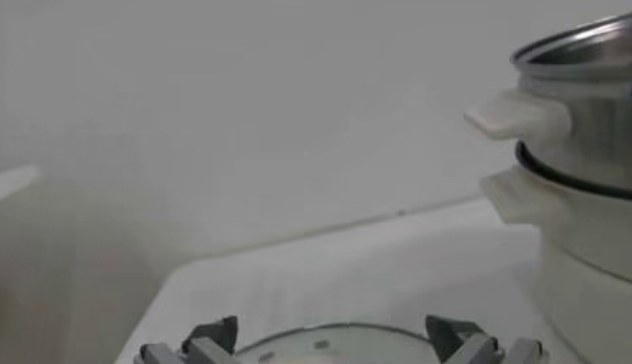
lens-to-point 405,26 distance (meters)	0.618
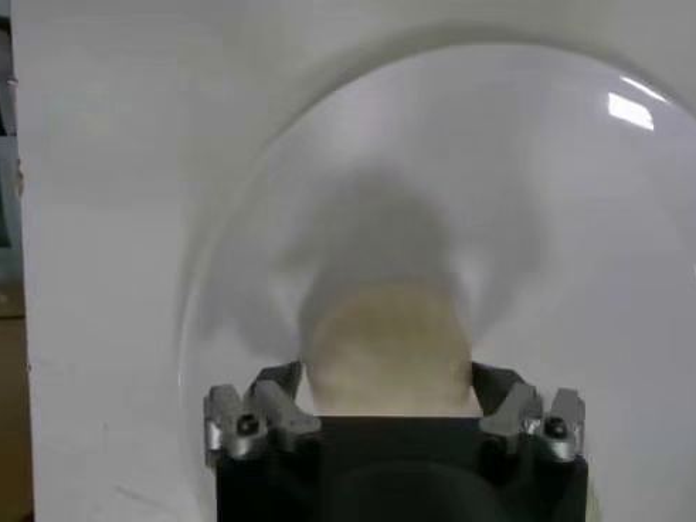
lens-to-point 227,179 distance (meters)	0.244
